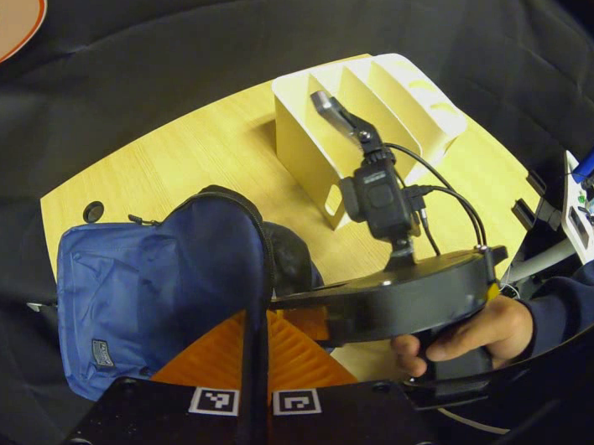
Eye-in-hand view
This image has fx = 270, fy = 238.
1. Distance from camera: which is greater, the spot at pixel 117,85 or the spot at pixel 247,33?
the spot at pixel 247,33
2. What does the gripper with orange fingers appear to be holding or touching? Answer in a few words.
A blue fabric bag
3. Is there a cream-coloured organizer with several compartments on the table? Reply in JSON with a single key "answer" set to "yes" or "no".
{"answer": "yes"}
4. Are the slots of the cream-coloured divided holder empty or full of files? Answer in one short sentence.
The slots of the holder look empty.
